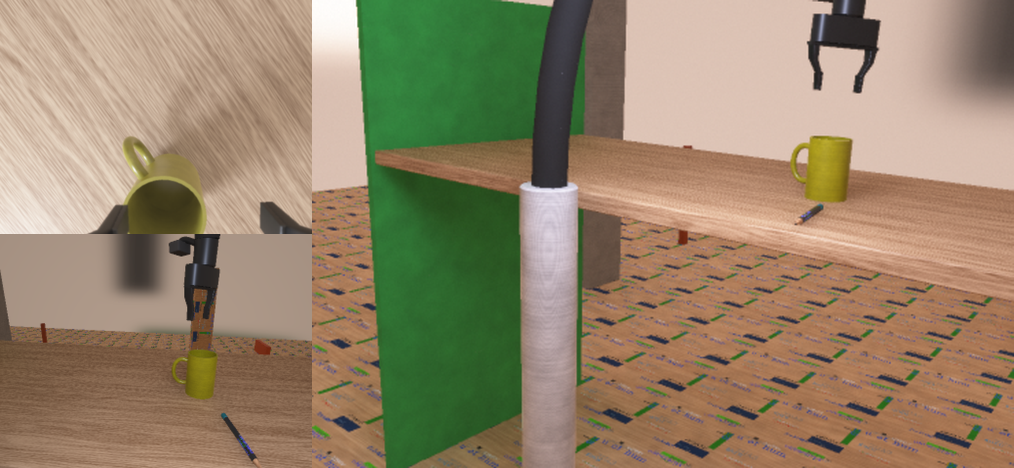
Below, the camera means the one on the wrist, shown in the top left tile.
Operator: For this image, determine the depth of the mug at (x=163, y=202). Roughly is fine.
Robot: 13 in.
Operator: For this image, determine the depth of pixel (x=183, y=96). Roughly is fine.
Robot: 13 in.
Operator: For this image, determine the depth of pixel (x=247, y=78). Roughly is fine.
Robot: 12 in.
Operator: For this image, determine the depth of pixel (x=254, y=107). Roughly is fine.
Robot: 12 in.
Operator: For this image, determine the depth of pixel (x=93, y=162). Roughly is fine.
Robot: 13 in.
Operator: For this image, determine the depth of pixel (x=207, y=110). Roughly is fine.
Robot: 13 in.
